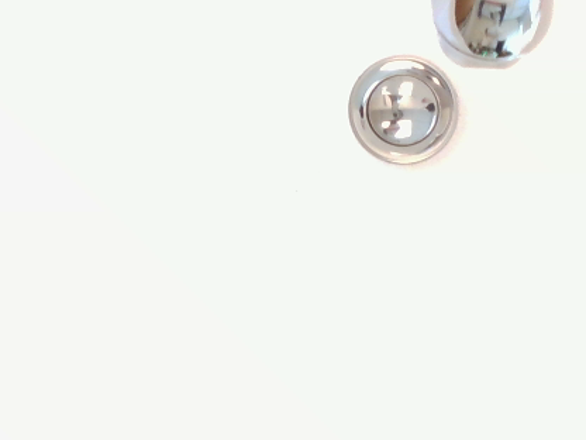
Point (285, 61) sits 444 mm from the camera.
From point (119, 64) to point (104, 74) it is 9 mm.
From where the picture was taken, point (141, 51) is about 443 mm away.
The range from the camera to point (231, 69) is 444 mm.
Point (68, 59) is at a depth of 443 mm.
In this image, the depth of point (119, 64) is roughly 443 mm.
